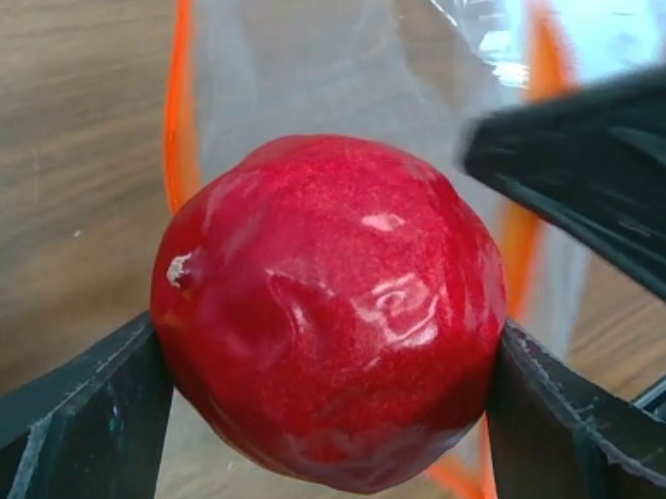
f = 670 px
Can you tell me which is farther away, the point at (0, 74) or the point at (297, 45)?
the point at (297, 45)
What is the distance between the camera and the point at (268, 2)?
306 millimetres
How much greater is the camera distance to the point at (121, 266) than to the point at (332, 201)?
153 millimetres
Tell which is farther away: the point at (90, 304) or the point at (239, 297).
the point at (90, 304)
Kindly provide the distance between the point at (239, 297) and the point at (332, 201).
23 millimetres
